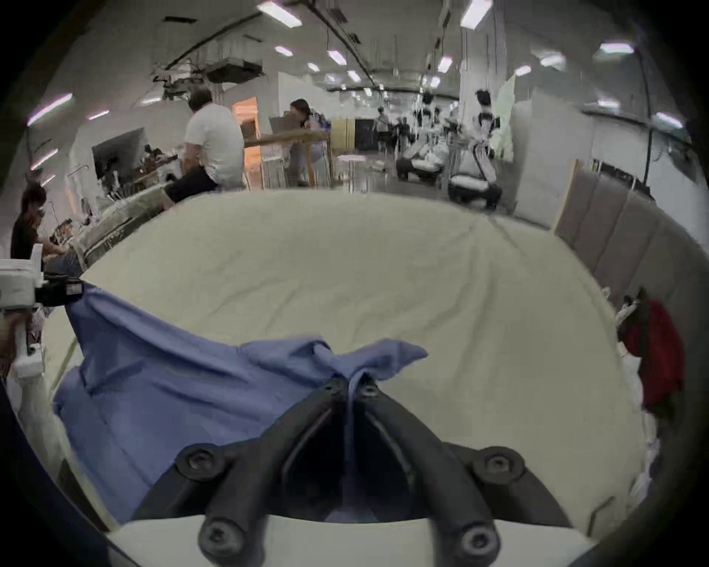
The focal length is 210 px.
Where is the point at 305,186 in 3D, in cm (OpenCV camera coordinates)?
(-53.9, -107.0, 212.1)

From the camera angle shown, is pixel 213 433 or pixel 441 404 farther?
pixel 441 404

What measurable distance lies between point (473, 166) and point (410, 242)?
3153mm

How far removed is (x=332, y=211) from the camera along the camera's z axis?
2.068 feet

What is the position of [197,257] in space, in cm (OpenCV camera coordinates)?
(-39.4, -6.6, 43.0)

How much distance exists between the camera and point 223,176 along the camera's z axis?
1.201 metres

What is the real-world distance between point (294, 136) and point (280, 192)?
90.6 cm

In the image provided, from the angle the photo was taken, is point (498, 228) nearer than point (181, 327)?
No

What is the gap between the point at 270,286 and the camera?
352 mm

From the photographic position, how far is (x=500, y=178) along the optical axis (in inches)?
97.14

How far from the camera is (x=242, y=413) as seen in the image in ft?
0.511

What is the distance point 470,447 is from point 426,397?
3.19 inches

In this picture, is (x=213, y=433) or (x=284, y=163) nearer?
(x=213, y=433)

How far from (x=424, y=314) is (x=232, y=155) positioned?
166.1cm

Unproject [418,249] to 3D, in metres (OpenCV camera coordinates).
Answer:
(0.145, -0.078, 0.459)

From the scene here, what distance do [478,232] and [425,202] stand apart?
0.258m

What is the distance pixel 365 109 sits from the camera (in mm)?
5573

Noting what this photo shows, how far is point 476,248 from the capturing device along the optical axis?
47.6 cm

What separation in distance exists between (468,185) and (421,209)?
2.043 meters

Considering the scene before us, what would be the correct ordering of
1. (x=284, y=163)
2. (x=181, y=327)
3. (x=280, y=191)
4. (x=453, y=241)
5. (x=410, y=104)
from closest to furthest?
(x=181, y=327)
(x=453, y=241)
(x=280, y=191)
(x=284, y=163)
(x=410, y=104)

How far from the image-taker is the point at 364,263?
410mm

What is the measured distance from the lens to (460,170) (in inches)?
109.14

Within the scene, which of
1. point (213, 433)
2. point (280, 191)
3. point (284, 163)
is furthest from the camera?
point (284, 163)
